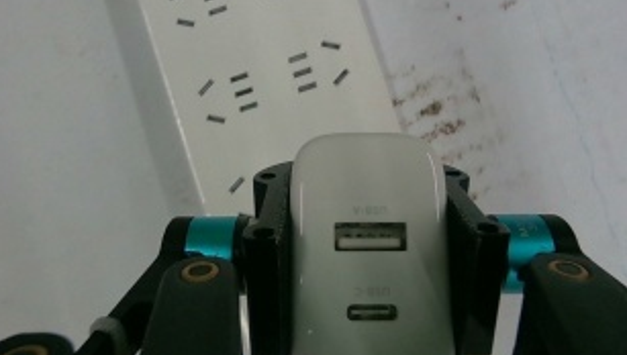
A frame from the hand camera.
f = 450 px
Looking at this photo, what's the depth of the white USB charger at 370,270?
8.4cm.
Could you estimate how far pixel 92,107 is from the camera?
21.1cm or so.
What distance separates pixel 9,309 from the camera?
It's roughly 21.3cm from the lens.
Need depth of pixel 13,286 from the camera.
21.3cm.
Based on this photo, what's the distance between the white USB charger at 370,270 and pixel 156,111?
~16.0cm
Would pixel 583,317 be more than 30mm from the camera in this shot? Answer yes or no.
Yes
